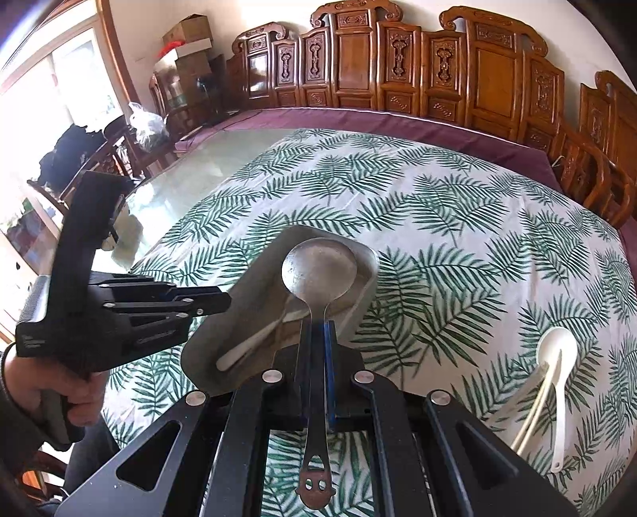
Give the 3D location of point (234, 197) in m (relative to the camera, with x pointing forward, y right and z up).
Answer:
(0.456, -0.165, 0.143)

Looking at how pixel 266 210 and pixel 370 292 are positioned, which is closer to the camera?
pixel 370 292

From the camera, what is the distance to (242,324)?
0.867 ft

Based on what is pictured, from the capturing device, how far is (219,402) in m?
0.07

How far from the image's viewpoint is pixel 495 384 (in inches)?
7.07

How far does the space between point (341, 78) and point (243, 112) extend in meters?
0.76

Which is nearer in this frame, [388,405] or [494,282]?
[388,405]

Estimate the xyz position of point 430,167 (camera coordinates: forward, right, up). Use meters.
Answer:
(0.424, 0.226, 0.203)

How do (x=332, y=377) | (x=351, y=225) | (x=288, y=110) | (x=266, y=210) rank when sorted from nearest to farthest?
(x=332, y=377), (x=351, y=225), (x=266, y=210), (x=288, y=110)

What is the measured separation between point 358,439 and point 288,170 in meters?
0.48

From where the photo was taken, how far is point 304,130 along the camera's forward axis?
63.1 centimetres

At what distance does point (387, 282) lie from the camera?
28.0 centimetres

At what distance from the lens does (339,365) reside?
8.8 centimetres

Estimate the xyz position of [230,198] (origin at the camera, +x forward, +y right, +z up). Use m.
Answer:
(0.456, -0.173, 0.140)

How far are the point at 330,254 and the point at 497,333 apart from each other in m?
0.22

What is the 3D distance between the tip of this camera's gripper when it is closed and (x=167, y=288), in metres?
0.14

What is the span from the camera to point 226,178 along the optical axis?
0.52 m

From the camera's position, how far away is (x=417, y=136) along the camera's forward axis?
2.499 ft

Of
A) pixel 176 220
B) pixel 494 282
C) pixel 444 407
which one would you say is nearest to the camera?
pixel 444 407

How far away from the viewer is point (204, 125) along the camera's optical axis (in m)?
1.35

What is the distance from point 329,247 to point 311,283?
0.03 metres

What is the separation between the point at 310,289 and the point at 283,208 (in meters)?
0.29

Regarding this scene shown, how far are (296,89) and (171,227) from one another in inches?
49.36

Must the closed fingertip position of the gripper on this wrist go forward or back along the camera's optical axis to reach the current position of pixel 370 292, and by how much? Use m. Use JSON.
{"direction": "forward", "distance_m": 0.107}

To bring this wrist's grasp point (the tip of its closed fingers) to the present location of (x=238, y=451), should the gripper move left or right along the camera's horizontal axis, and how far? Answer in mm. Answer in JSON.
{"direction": "left", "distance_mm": 21}

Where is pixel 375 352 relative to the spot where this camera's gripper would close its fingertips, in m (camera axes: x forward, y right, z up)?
(0.102, 0.058, -0.048)
